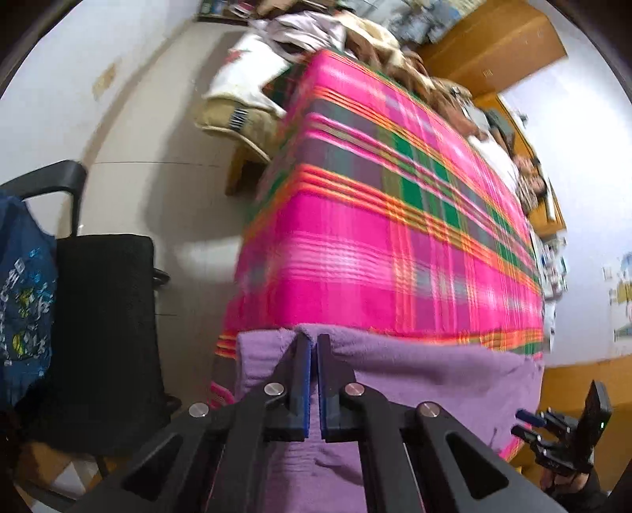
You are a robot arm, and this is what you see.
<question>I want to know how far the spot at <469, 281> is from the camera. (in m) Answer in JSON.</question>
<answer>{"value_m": 0.269}</answer>
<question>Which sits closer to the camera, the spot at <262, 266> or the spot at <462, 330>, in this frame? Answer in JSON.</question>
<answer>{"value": "spot at <262, 266>"}</answer>
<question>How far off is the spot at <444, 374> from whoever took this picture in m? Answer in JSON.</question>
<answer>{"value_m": 0.176}</answer>
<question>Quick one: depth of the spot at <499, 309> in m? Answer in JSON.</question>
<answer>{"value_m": 0.306}</answer>
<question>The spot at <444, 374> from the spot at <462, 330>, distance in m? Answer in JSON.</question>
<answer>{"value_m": 0.092}</answer>
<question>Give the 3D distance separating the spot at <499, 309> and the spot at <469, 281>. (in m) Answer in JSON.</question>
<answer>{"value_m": 0.114}</answer>
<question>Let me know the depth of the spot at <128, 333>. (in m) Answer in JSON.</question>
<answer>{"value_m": 0.321}</answer>
